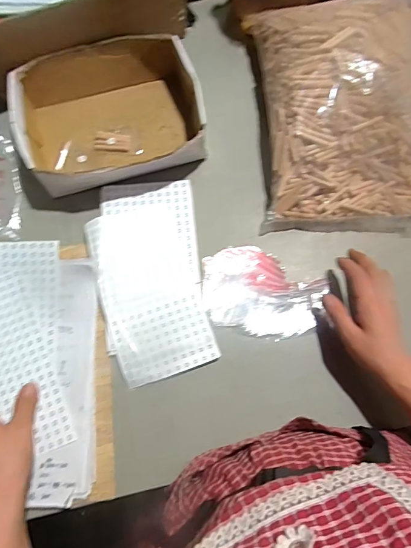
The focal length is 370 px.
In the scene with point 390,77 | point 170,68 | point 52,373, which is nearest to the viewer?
point 52,373

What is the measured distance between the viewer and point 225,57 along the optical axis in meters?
0.636

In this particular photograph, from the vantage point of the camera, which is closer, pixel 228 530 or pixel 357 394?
pixel 228 530

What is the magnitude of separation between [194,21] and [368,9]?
27.5cm

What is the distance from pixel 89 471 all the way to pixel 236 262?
31.9 cm

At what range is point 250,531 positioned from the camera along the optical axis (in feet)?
0.769

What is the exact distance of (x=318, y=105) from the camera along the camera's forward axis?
0.499 m

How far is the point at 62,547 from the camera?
1.116 m

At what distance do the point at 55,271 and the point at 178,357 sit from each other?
199mm

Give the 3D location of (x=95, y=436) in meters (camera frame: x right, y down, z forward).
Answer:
(-0.134, 0.199, 0.443)

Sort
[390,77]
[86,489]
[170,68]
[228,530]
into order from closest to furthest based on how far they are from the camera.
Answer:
[228,530] → [86,489] → [390,77] → [170,68]

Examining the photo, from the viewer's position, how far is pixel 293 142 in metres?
0.503

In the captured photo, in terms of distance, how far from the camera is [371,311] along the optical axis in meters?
0.422

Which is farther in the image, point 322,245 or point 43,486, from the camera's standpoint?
point 322,245

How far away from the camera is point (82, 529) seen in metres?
1.167

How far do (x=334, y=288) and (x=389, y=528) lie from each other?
341mm

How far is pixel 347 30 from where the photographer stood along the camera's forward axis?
50.9cm

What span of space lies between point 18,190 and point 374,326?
20.00 inches

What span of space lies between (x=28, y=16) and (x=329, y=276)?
50.6cm

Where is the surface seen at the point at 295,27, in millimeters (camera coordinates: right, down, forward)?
(125, -336, 531)

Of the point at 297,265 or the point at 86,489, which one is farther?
the point at 297,265

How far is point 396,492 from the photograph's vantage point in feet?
0.719

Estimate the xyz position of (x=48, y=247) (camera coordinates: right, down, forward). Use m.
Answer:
(-0.207, -0.032, 0.502)
